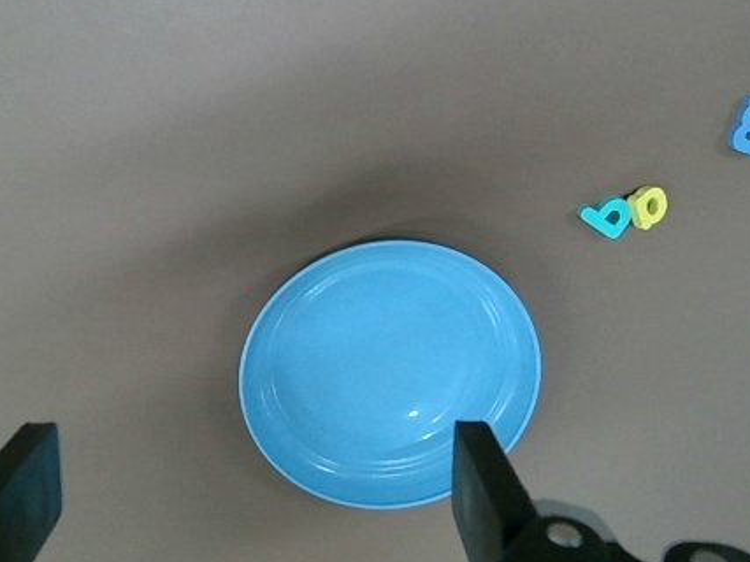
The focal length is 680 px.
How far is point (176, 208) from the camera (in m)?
0.431
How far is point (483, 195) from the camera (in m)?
0.437
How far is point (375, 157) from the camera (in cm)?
42.8
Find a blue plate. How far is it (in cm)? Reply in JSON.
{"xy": [390, 341], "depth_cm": 45.7}
